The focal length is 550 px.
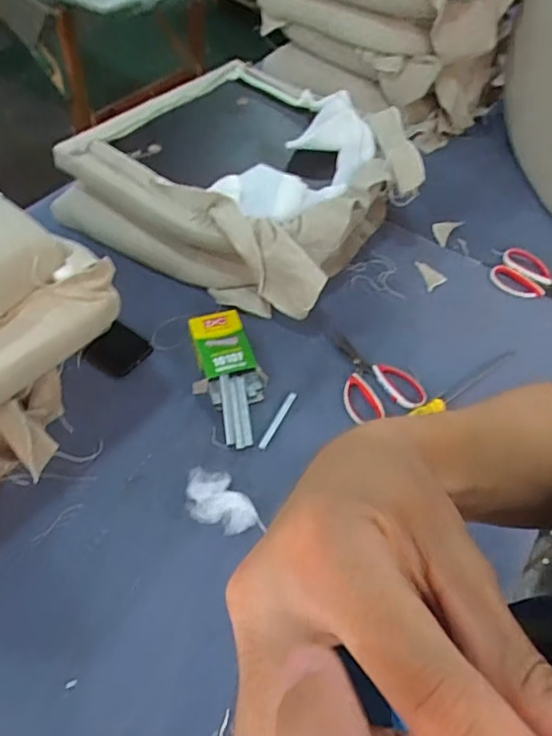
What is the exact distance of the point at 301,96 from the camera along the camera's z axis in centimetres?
105.4

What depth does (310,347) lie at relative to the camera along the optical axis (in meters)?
0.87

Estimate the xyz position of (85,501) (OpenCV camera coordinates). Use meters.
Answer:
(-0.236, 0.166, 0.685)

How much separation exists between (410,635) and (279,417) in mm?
656

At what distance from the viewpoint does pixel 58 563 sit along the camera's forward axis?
0.65 meters

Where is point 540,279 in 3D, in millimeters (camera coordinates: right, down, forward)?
(468, -156, 978)

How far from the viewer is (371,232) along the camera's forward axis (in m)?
1.07

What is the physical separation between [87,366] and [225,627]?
1.323 ft

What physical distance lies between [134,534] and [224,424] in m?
0.19

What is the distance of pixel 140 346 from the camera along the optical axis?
2.780ft

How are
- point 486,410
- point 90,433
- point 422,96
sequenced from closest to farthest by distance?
point 486,410 → point 90,433 → point 422,96

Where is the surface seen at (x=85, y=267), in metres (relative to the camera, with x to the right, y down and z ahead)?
(-0.187, -0.100, 0.544)

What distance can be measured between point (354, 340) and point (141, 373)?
0.34 metres

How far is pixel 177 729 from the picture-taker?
602mm

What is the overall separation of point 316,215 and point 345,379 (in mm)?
249

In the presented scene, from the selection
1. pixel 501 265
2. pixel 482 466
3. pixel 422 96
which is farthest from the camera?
pixel 422 96

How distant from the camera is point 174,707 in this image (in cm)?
61.2

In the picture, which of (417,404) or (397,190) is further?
(397,190)

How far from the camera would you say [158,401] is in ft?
2.60

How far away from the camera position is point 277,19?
1.33m

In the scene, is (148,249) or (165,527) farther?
(148,249)

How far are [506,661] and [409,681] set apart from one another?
3.9 cm

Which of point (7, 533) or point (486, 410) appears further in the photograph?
point (7, 533)
